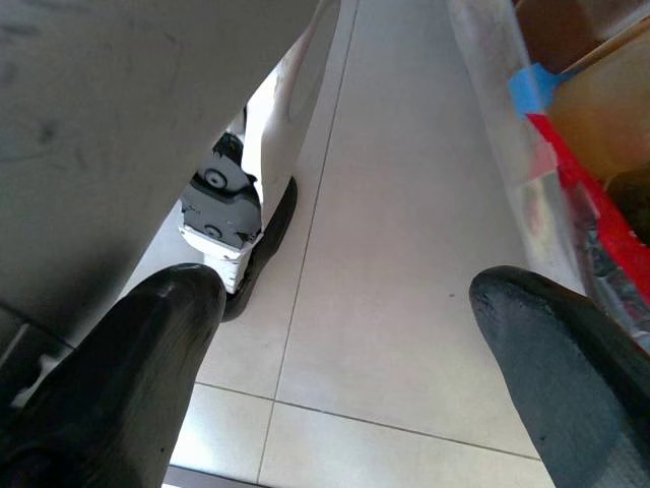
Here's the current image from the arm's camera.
Measure how much further back point x=369, y=386 is relative to point x=130, y=341. Round it. Answer in a sentence. Subtracting the depth of point x=130, y=341 from that of point x=369, y=386 gives 45 cm.
Tell me the distance from the camera to point x=429, y=467. Round it. Answer in a sentence. The camera sees point x=429, y=467 at a depth of 51 cm.
Camera-to-point x=523, y=406 range? Round it. Answer in a sentence. The camera depth at point x=523, y=406 is 8 cm.
Work out how far point x=29, y=105 is from the camera's viewpoint. Round it. Answer in a sentence. In camera coordinates, point x=29, y=105 has a depth of 6 cm.
